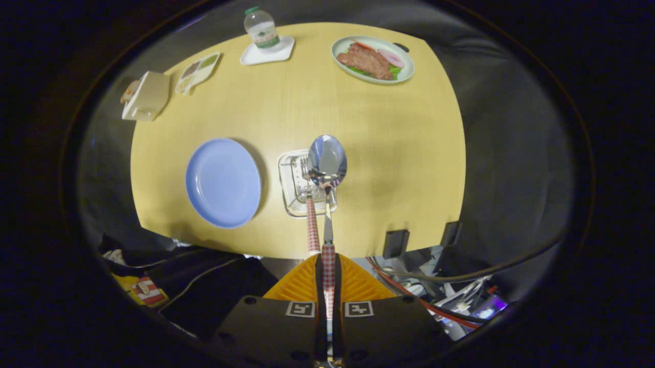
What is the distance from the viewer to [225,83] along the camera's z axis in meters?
0.272

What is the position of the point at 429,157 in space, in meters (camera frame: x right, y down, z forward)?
(0.220, -0.086, 0.326)

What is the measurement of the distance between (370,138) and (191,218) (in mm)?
501

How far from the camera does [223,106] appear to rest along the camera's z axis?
28.5 cm

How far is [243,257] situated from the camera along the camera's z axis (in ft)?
1.235

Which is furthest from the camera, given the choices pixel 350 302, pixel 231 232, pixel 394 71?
pixel 231 232

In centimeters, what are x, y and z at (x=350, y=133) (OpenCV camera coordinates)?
(3.8, -13.2, 31.5)

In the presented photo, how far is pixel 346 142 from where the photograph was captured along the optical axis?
31.8cm

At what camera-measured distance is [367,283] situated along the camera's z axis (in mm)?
89

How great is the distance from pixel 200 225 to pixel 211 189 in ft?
0.422

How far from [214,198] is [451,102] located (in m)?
0.659

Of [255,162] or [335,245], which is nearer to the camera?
[255,162]

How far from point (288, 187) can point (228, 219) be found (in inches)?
6.66

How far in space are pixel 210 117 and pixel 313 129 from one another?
26.3 centimetres

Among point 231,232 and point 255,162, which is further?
point 231,232

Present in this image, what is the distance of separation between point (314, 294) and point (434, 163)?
14.90 inches

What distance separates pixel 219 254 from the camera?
355mm

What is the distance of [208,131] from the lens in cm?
29.2

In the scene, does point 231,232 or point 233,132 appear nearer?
point 233,132

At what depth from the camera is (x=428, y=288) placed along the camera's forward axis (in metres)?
0.882

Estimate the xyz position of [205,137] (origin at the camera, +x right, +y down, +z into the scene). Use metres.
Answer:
(-0.297, -0.145, 0.294)

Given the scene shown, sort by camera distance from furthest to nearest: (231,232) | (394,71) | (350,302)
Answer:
(231,232) → (394,71) → (350,302)

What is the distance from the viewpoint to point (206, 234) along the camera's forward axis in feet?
1.110
